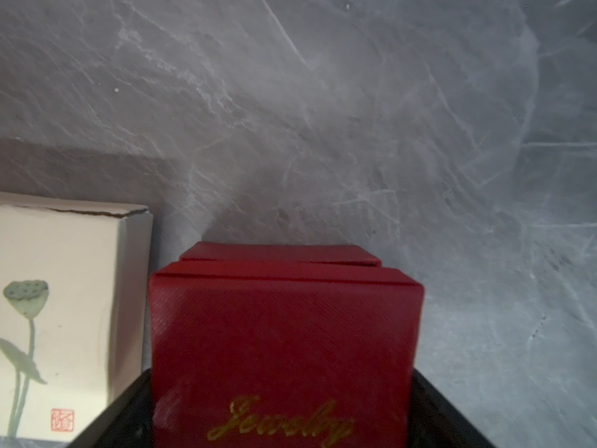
lateral and vertical fingertip move to the red lid seen at (285,347) - right: 0.001 meters, then up: 0.018 meters
